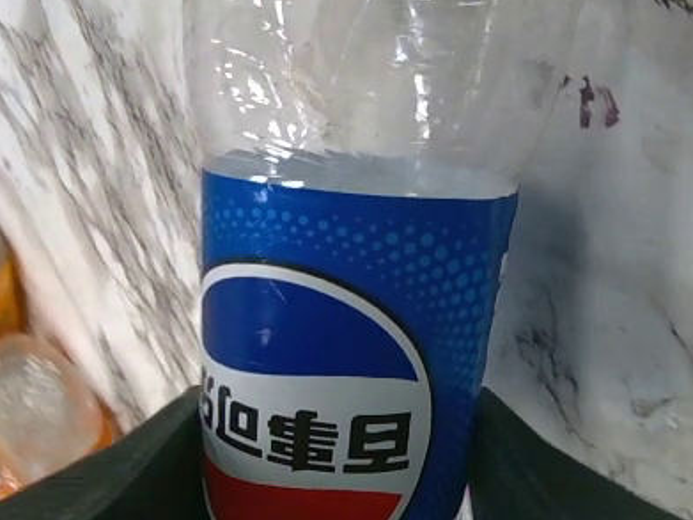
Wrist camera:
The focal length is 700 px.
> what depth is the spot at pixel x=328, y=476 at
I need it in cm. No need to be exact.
11 cm or so.
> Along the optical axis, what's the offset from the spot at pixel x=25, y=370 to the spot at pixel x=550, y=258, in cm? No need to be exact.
About -24 cm.
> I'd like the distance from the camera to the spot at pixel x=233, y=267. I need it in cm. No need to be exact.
I'd estimate 11 cm.
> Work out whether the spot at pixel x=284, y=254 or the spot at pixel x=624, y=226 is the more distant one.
The spot at pixel x=624, y=226 sits farther back.
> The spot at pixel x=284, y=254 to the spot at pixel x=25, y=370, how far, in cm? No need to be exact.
I get 34 cm.
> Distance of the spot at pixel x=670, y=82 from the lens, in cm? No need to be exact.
12 cm, roughly.
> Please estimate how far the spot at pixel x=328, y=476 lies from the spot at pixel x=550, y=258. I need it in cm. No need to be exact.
~7 cm
